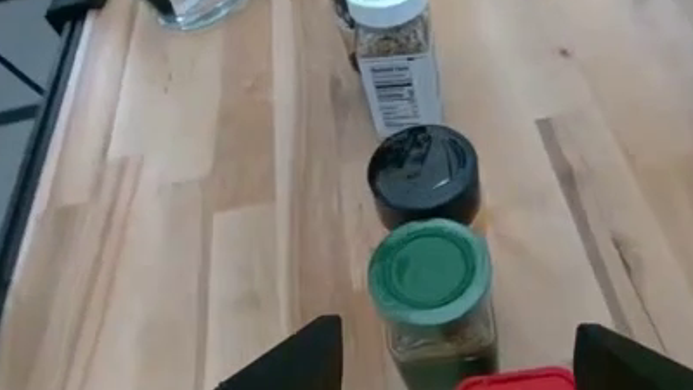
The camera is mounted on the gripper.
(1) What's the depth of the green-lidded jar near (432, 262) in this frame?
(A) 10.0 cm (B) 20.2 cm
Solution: B
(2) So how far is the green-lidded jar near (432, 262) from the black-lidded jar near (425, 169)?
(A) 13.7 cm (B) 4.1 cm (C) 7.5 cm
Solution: B
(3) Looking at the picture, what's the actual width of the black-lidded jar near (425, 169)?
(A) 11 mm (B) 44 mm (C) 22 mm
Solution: B
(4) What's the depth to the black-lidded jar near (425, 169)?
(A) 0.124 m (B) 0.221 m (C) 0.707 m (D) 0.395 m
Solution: B
